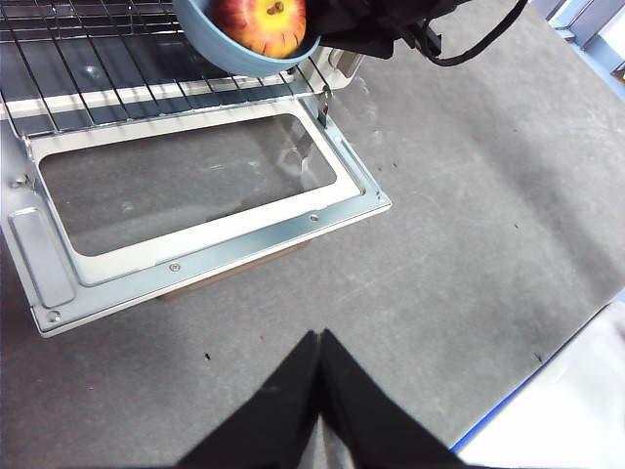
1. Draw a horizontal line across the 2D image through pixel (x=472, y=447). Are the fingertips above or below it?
Above.
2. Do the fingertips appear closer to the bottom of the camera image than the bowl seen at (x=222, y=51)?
Yes.
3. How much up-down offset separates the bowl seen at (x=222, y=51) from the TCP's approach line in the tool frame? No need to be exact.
8 cm up.
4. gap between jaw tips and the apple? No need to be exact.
27 cm.
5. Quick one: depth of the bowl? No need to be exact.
32 cm.
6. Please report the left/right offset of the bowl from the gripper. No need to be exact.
7 cm to the left.
